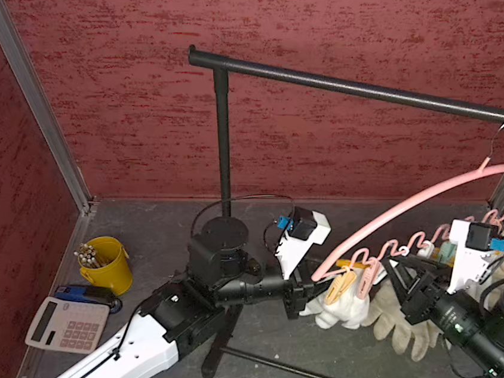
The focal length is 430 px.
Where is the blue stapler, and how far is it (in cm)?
(101, 296), 97.5 cm
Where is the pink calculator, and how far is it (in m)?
(75, 320), 0.963 m
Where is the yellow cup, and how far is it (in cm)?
(105, 263), 94.6 cm
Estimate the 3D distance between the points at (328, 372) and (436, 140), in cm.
63.9
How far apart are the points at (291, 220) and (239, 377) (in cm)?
50.5
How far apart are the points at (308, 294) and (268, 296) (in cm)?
5.7
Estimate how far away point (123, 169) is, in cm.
118.5
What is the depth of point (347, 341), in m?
0.964
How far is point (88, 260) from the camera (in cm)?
88.4
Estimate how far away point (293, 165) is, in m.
1.162
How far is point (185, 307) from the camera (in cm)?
52.1
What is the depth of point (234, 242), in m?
0.504
